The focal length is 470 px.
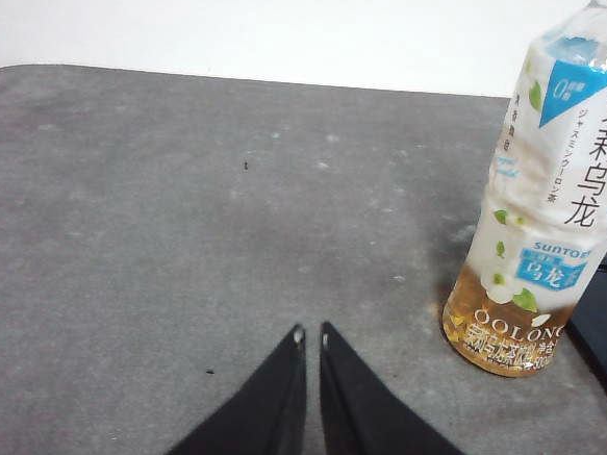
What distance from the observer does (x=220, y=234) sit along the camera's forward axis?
1.178 ft

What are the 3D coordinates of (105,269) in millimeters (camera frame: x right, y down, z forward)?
(-130, 27, 316)

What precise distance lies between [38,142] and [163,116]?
0.441ft

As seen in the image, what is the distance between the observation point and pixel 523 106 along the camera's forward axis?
207 millimetres

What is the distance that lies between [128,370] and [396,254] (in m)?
0.201

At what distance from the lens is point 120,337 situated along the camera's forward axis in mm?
269

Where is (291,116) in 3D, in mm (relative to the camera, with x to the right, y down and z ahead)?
(-15, -137, 579)

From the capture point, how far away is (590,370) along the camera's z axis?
27.7 cm

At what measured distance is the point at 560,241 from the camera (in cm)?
20.4

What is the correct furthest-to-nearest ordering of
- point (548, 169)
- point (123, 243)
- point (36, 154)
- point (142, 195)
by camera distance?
1. point (36, 154)
2. point (142, 195)
3. point (123, 243)
4. point (548, 169)

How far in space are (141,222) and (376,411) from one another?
0.318 metres

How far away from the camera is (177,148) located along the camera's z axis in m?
0.477

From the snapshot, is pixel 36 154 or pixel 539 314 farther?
pixel 36 154

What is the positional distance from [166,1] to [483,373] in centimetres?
59.9

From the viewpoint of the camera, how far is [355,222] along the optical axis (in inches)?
15.40

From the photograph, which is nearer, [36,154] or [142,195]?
[142,195]

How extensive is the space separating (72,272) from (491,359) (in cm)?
26.0

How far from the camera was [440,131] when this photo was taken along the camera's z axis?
579 mm

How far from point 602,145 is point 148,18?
2.022ft

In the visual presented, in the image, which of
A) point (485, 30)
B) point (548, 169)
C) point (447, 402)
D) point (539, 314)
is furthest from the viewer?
point (485, 30)

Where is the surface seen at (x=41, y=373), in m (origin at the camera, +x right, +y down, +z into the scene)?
(-0.134, 0.074, 0.246)

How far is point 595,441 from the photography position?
0.775 ft

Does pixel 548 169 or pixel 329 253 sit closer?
pixel 548 169
